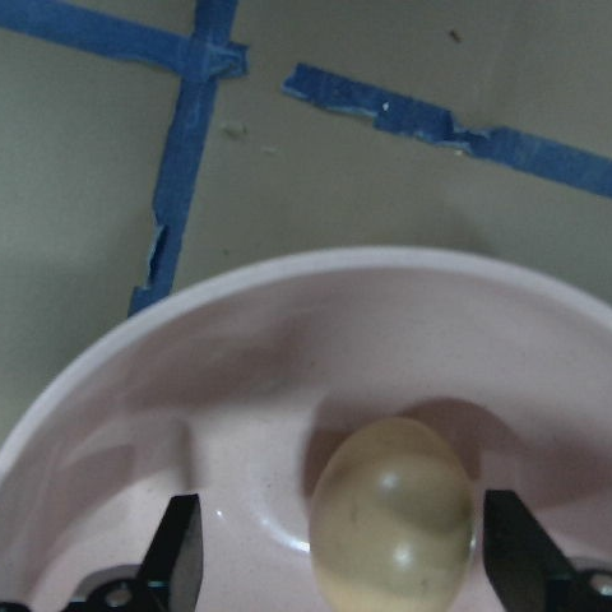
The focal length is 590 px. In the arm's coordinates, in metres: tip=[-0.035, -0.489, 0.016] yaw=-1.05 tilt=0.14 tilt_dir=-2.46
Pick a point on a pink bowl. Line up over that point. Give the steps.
Pink bowl: at (139, 384)
Spot straight below the gripper: (339, 519)
Gap right in the picture ≈ -0.052 m
Gap up in the picture ≈ 0.039 m
Picture right, in the arm's axes = (cos(yaw), sin(yaw)) = (cos(-1.05), sin(-1.05)) = (0.498, -0.867)
Picture up, in the arm's axes = (-sin(yaw), cos(yaw)) = (0.867, 0.498)
Move = gap right × picture right + gap up × picture up = -0.052 × (0.498, -0.867) + 0.039 × (0.867, 0.498) = (0.008, 0.065) m
Target = tip + move = (-0.035, -0.489) + (0.008, 0.065) = (-0.027, -0.424) m
Distance to move = √(0.008² + 0.065²) = 0.065 m
Lined up before moving (within 0.02 m)? 0.065 ≥ 0.02, so no
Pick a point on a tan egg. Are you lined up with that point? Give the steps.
Tan egg: at (393, 511)
Spot straight below the gripper: (339, 519)
Gap right in the picture ≈ 0.011 m
Gap up in the picture ≈ 0.015 m
Picture right, in the arm's axes = (cos(yaw), sin(yaw)) = (cos(-1.05), sin(-1.05)) = (0.498, -0.867)
Picture up, in the arm's axes = (-sin(yaw), cos(yaw)) = (0.867, 0.498)
Move = gap right × picture right + gap up × picture up = 0.011 × (0.498, -0.867) + 0.015 × (0.867, 0.498) = (0.018, -0.002) m
Target = tip + move = (-0.035, -0.489) + (0.018, -0.002) = (-0.017, -0.491) m
Distance to move = √(0.018² + (-0.002)²) = 0.018 m
Lined up (within 0.02 m)? 0.018 < 0.02, so yes
